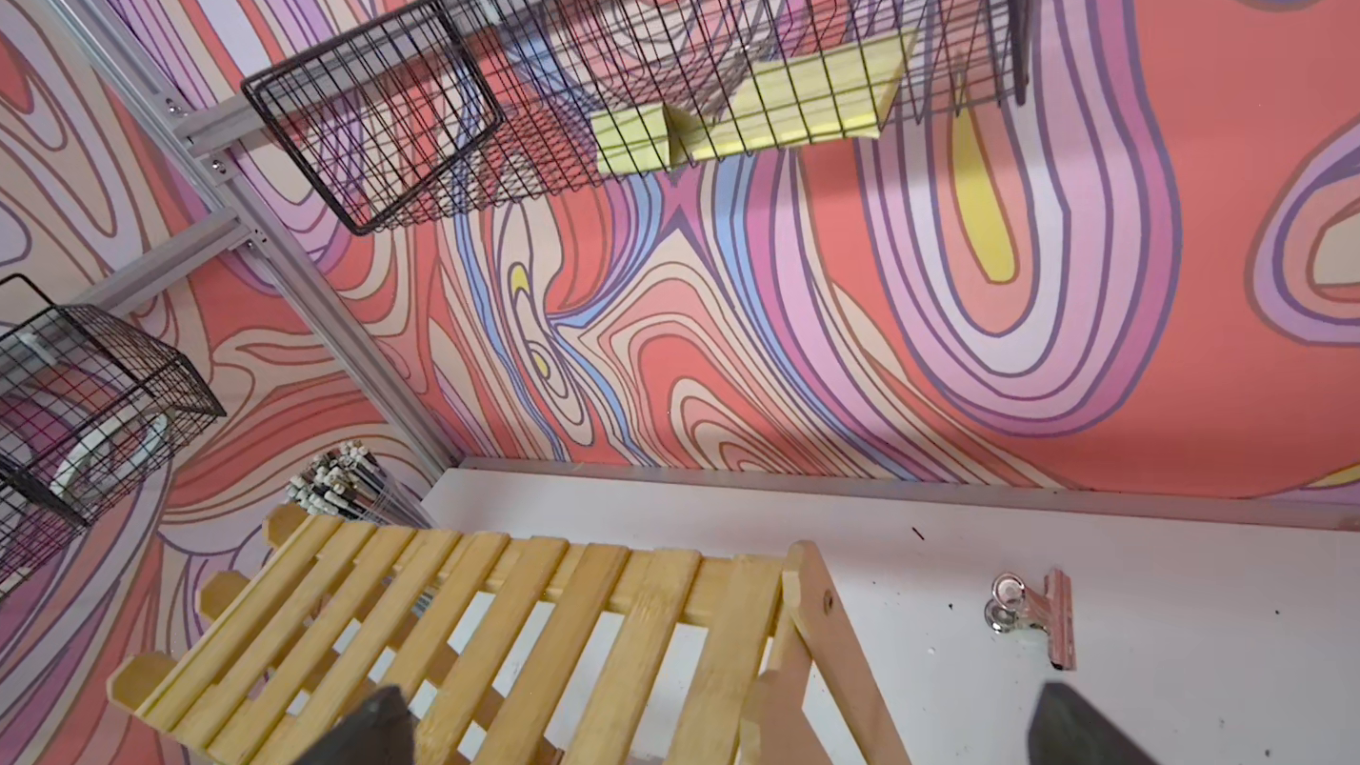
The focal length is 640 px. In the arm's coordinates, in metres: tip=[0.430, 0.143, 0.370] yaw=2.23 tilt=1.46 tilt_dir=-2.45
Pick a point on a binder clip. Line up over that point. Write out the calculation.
Binder clip: pixel (1034, 610)
Spot straight below the gripper: below the image
Offset right in the image ~ 0.104 m
Offset up in the image ~ 0.228 m
Image right, in the arm's axes = (cos(yaw), sin(yaw)) = (cos(2.23), sin(2.23)) = (-0.612, 0.790)
Image up, in the arm's axes = (-sin(yaw), cos(yaw)) = (-0.790, -0.612)
Move = offset right * image right + offset up * image up = 0.104 * (-0.612, 0.790) + 0.228 * (-0.790, -0.612) = (-0.244, -0.057) m
New position = tip + move = (0.430, 0.143) + (-0.244, -0.057) = (0.186, 0.086) m
Length of the move = sqrt((-0.244)**2 + (-0.057)**2) = 0.251 m
Already lined up (within 0.02 m)? 0.251 >= 0.02, so no
